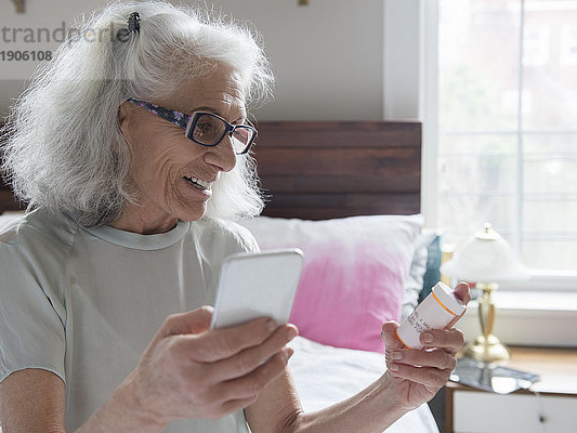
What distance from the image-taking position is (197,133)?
111 centimetres

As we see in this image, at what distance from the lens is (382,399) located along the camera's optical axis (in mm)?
1108

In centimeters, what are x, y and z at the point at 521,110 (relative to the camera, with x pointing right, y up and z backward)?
(92, 42, -267)

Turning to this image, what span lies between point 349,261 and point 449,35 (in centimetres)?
116

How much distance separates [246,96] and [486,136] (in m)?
1.65

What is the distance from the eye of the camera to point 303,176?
101 inches

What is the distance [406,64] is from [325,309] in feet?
3.44

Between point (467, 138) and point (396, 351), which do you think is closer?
point (396, 351)

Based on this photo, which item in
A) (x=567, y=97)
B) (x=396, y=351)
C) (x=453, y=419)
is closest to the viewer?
(x=396, y=351)

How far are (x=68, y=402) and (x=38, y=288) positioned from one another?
0.19 meters

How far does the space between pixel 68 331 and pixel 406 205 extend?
66.8 inches

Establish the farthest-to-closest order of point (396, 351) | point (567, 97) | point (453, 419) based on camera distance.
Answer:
point (567, 97), point (453, 419), point (396, 351)

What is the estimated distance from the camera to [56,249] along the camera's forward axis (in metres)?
1.08

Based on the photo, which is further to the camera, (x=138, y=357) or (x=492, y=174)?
(x=492, y=174)

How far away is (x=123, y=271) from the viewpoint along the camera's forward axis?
1.12 metres

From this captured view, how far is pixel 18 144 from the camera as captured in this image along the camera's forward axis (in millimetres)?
1260

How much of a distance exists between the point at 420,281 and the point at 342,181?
1.60 ft

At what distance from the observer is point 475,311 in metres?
2.60

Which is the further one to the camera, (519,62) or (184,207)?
(519,62)

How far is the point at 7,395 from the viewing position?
938 mm

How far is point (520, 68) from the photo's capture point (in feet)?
8.68

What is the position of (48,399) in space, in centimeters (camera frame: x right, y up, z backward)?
(-33, -25, -94)

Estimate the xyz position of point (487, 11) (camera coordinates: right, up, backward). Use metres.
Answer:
(0.79, 0.81, -2.67)
